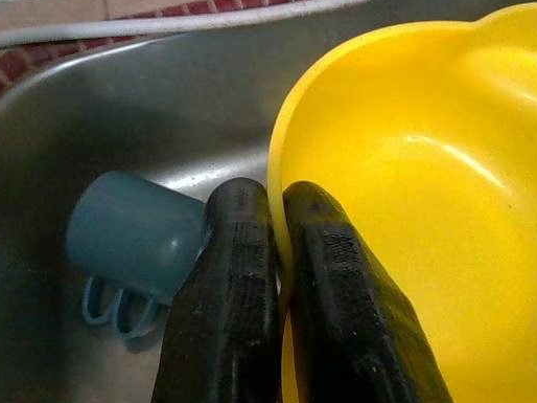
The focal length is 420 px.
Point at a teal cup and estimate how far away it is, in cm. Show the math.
Pixel: (134, 234)
Opposite edges: (99, 323), (157, 184)
Apparent span = sqrt((157 - 99)**2 + (323 - 184)**2) = 151 px
Real span ~ 10.6 cm
Depth = focal length * real span / apparent span = 420 * 10.6 / 151 = 29.5 cm
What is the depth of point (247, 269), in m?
0.07
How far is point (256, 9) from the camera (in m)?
0.29
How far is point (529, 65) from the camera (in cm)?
14.2
